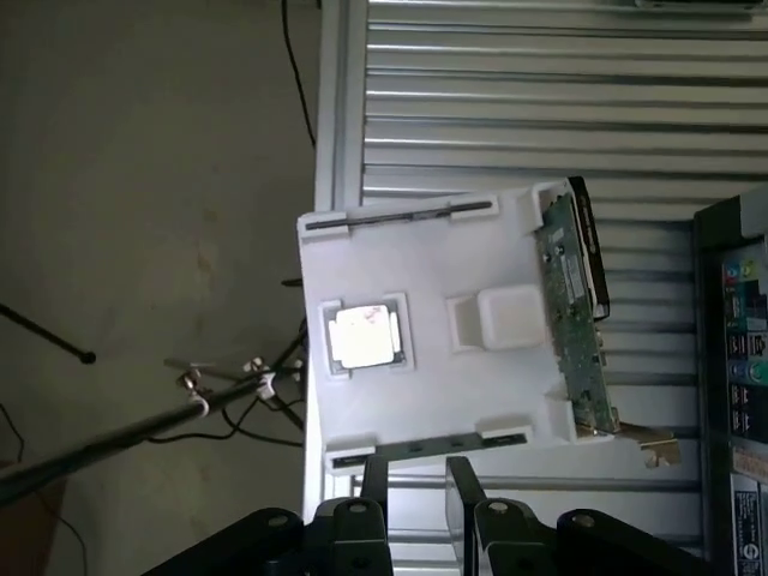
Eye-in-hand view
Input: What would you say the width of the square silver processor chip is? Reply in plain English.
Output: Best guess: 4.9 centimetres.
Input: Give the 3D distance separating the square silver processor chip located at (364, 333) and the green expansion card located at (567, 288). Reply in plain English.
Output: I get 14.1 centimetres.
Input: What's the depth of the square silver processor chip in this frame? Reply in plain English.
Output: Around 34.0 centimetres.
Input: Looking at this photo, what's the depth of the green expansion card? Reply in plain English.
Output: Close to 30.8 centimetres.
